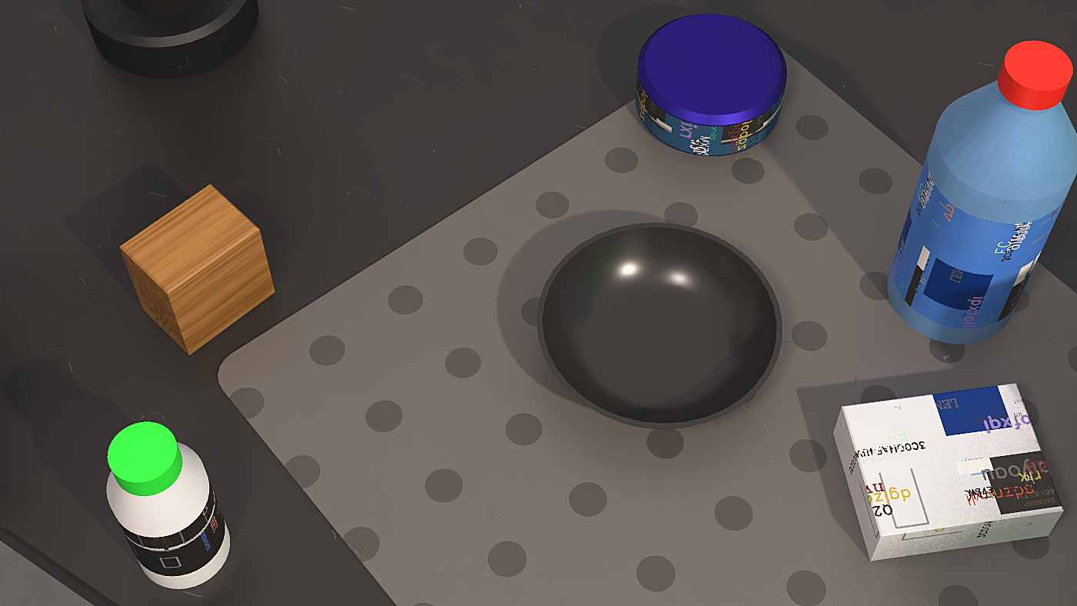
Tell me the distance from the camera to the block at (198, 268).
Answer:
78.2 cm.
I wonder if the bottle at (165, 507) is further away from the camera than the bowl at (659, 325).
Answer:
No.
How far does the spot at pixel (692, 358) sit from the bowl at (659, 325)?
Answer:
2.6 cm.
